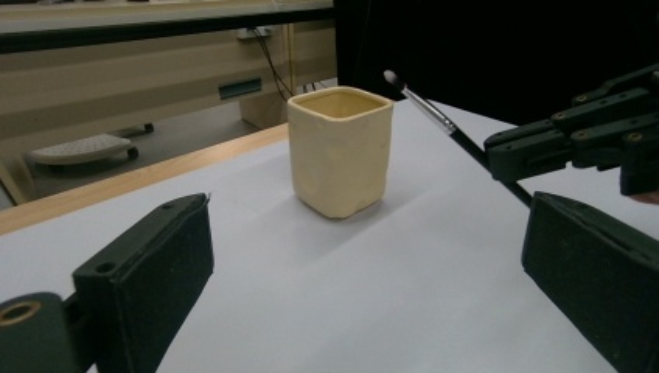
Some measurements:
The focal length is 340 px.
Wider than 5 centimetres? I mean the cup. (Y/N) Y
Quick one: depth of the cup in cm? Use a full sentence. The estimated depth of the cup from the camera is 29.0 centimetres.
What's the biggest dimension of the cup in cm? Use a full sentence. The longest visible dimension of the cup is 13.9 centimetres.
